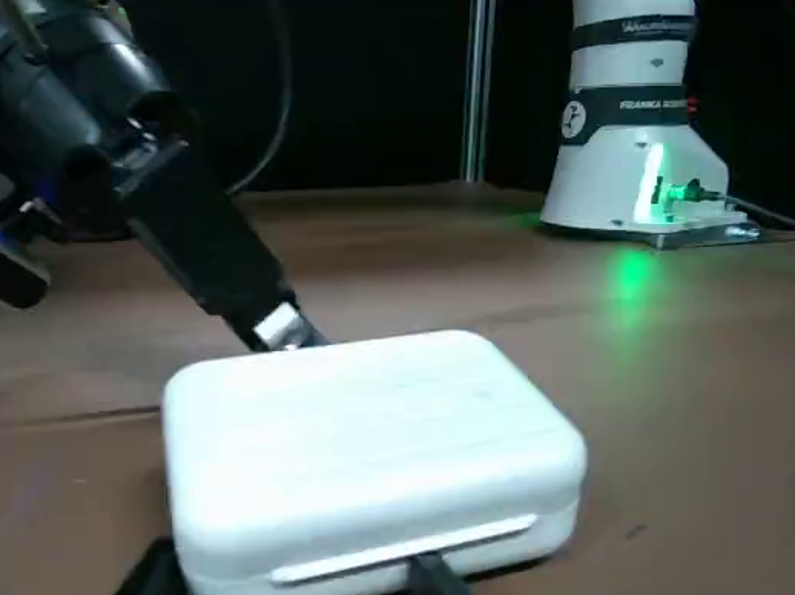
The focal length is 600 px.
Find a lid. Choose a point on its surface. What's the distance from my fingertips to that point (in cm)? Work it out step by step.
Where the fingertips would meet: at (302, 564), depth ≈ 15.6 cm
Lid: at (353, 451), depth ≈ 15.0 cm
Forward = object depth − fingertip depth = 15.0 − 15.6 = -0.6 cm
Right of the fingertips ≈ 1.3 cm
Down from the fingertips ≈ -3.1 cm
Total distance = √(forward² + right² + down²) = √((-0.6)² + 1.3² + (-3.1)²) = 3.4 cm
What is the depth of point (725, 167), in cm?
63.6
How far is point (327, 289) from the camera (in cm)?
45.7
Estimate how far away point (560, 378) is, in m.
0.290
